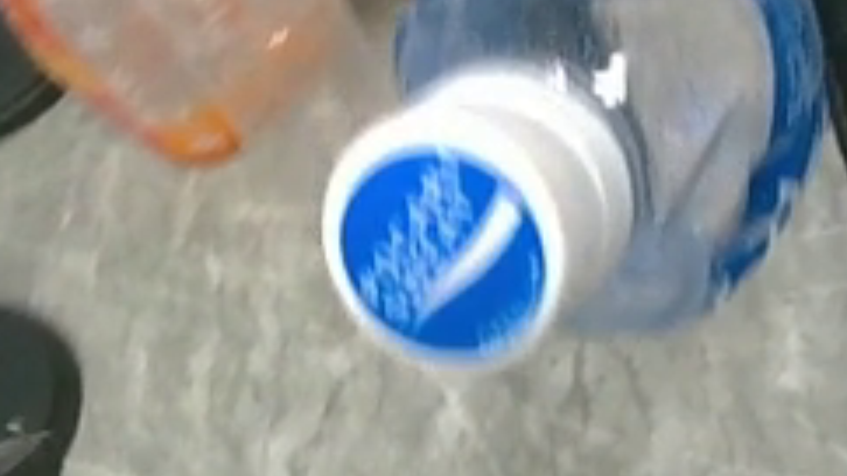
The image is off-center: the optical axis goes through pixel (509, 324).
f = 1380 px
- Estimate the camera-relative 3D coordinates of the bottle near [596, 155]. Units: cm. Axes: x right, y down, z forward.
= (1.0, -1.9, 15.5)
